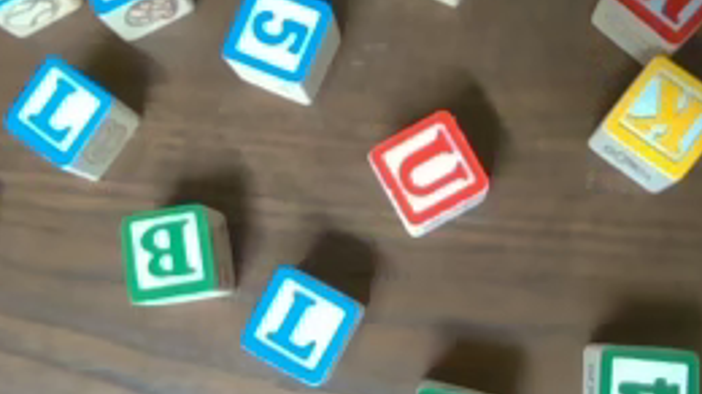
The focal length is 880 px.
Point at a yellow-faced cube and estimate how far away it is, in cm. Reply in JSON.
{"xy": [660, 128], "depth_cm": 27.8}
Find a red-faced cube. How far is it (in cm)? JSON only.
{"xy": [425, 165], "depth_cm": 28.7}
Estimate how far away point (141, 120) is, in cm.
33.3
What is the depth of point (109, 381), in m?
0.327
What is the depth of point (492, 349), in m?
0.309
